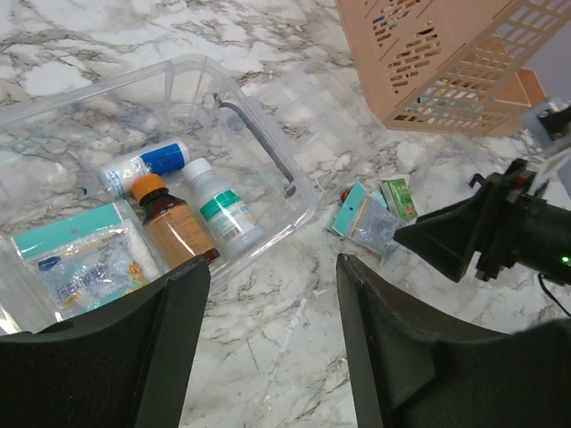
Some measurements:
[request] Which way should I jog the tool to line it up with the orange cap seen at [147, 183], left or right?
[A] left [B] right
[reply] A
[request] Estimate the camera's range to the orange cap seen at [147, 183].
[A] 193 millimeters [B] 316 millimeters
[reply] B
